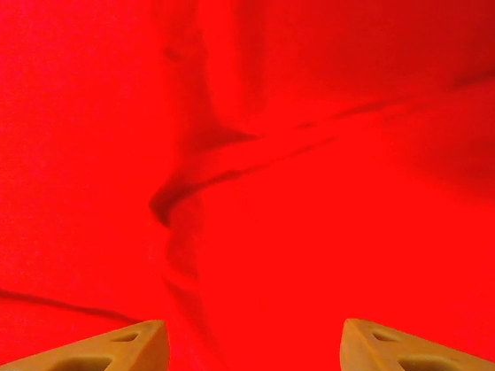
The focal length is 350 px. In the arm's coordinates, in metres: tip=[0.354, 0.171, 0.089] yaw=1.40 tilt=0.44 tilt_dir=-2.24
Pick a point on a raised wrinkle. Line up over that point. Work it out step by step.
Raised wrinkle: at (202, 173)
Going straight down, the gripper lands at: (318, 244)
Gap right in the picture ~ -0.058 m
Gap up in the picture ~ 0.031 m
Picture right, in the arm's axes = (cos(yaw), sin(yaw)) = (cos(1.40), sin(1.40)) = (0.170, 0.985)
Picture up, in the arm's axes = (-sin(yaw), cos(yaw)) = (-0.985, 0.170)
Move = gap right * picture right + gap up * picture up = -0.058 * (0.170, 0.985) + 0.031 * (-0.985, 0.170) = (-0.040, -0.052) m
New position = tip + move = (0.354, 0.171) + (-0.040, -0.052) = (0.314, 0.119) m
Distance to move = sqrt((-0.040)**2 + (-0.052)**2) = 0.066 m
Lined up to begin with (within 0.02 m)? 0.066 >= 0.02, so no
